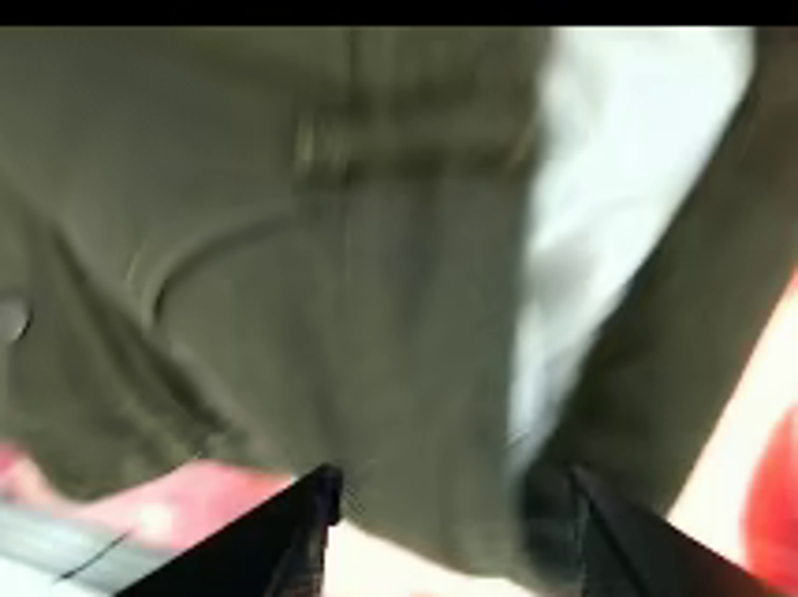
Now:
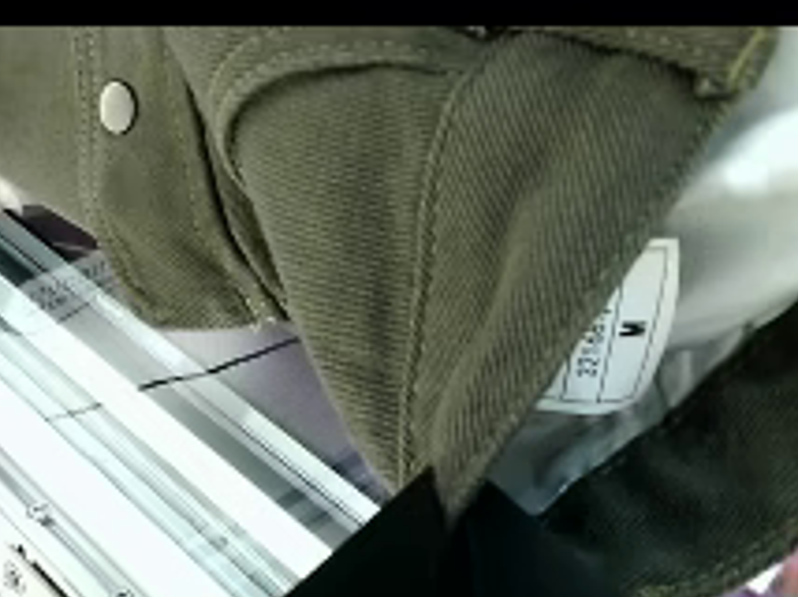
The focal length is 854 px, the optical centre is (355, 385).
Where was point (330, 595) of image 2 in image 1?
on the gripper
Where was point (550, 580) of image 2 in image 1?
on the gripper
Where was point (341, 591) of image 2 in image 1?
on the gripper
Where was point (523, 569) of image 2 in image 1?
on the gripper
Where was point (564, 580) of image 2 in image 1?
on the gripper
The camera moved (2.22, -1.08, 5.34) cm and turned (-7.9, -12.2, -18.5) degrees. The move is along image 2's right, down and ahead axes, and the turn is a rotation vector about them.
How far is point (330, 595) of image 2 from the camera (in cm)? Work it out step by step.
Match in image 1: it moves with the camera, so can't triangulate
Estimated depth ≈ 11.1 cm
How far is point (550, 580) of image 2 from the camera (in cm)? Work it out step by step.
Match in image 1: it moves with the camera, so can't triangulate
Estimated depth ≈ 11.5 cm
